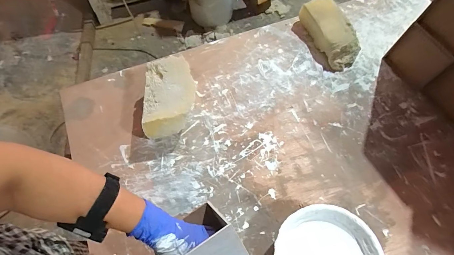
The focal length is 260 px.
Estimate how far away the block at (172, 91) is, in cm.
54.8
